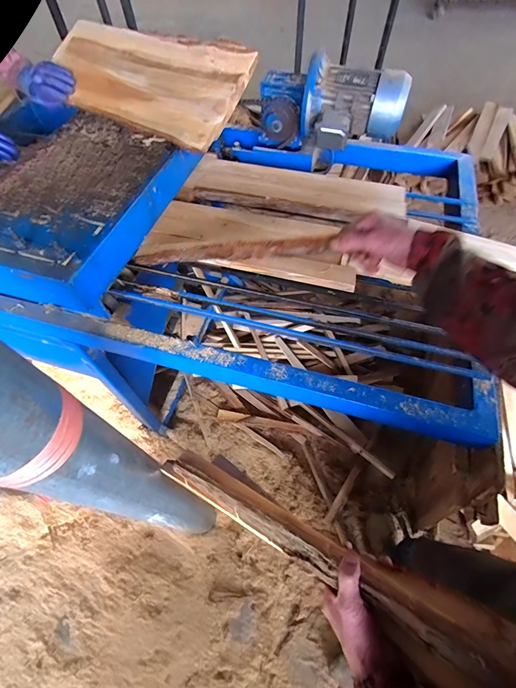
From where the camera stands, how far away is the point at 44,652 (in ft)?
3.391

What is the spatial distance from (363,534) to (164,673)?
30.10 inches

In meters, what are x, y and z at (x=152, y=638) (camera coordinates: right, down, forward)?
(-0.337, 0.941, 1.043)

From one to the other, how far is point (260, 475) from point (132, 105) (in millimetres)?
1227

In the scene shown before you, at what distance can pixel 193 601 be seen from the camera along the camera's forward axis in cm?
109.0

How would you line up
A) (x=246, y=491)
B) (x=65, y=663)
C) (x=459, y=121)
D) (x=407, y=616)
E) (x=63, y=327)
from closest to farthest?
(x=407, y=616) → (x=246, y=491) → (x=63, y=327) → (x=65, y=663) → (x=459, y=121)

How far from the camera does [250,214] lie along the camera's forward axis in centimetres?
79.9

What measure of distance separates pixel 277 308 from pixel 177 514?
99.1cm

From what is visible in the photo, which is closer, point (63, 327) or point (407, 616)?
point (407, 616)

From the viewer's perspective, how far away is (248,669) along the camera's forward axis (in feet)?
3.301

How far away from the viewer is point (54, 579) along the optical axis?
1132 mm

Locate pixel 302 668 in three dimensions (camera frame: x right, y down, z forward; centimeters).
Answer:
(13.7, 100.5, 101.2)

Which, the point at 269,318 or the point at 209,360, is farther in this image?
the point at 269,318

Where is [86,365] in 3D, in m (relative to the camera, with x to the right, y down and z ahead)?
(-0.417, 0.052, 0.794)

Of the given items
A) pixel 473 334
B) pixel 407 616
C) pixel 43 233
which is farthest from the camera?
pixel 43 233

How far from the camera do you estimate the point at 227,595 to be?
43.16 inches

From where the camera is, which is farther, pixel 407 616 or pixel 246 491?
pixel 246 491

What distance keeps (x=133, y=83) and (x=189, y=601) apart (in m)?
1.516

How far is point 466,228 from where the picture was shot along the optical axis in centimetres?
80.8

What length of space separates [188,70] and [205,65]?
46 mm

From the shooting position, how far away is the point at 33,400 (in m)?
0.294

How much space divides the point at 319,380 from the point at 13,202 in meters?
0.670

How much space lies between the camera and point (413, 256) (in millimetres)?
438
